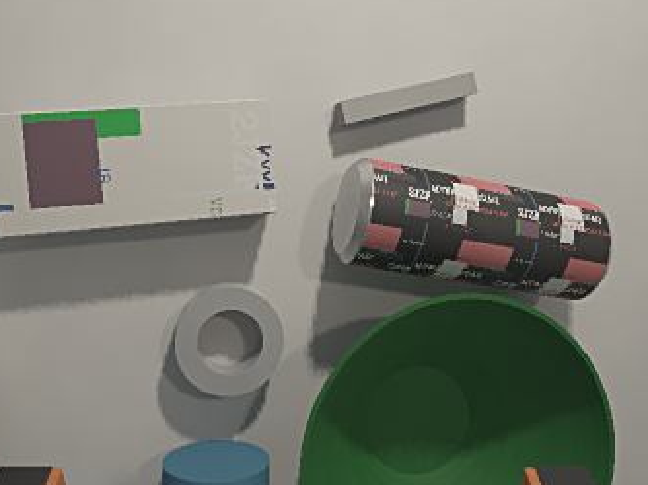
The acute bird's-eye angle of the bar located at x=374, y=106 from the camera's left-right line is 14°.
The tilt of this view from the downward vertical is 14°.
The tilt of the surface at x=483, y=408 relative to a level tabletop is 45°.
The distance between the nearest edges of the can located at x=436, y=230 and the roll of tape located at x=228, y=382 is 41 millimetres.
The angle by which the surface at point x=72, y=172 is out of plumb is 90°.
